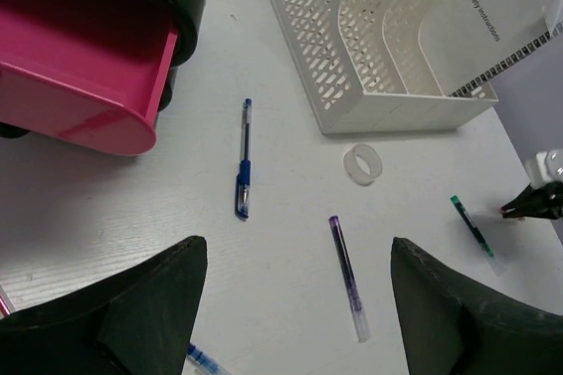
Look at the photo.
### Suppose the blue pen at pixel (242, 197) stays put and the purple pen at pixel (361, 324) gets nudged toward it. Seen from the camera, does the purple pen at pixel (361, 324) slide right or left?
Left

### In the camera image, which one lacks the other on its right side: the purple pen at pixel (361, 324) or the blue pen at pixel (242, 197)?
The purple pen

